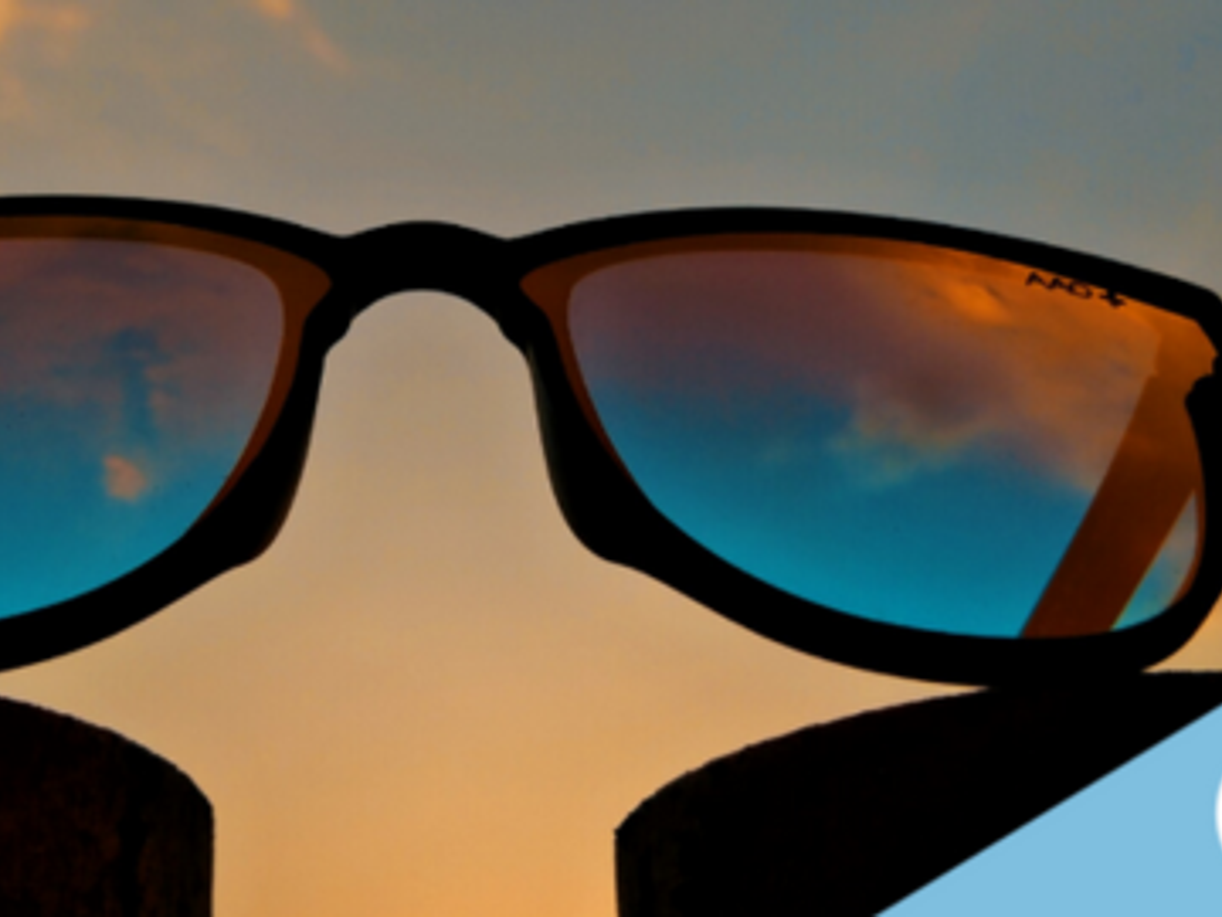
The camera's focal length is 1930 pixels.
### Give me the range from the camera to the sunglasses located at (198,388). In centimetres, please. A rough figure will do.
17 centimeters

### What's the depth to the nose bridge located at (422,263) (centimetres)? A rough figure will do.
17 centimeters

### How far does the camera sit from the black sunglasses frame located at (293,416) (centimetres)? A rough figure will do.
16 centimeters

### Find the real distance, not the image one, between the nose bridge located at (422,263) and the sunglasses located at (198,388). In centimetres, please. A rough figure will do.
2 centimeters

